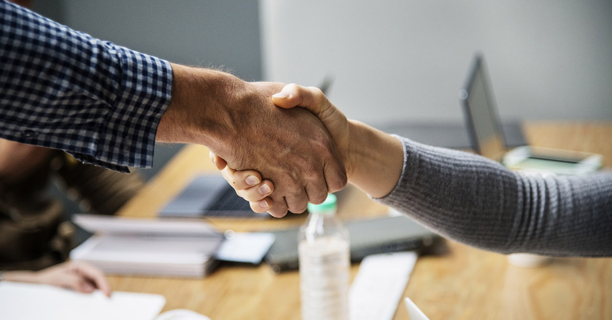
Find the distance between the shirt cuff and the camera. In inches, please. Just the number.

33.0

What would the shirt cuff measure tip to tip (inches)? Just the number.

4.7

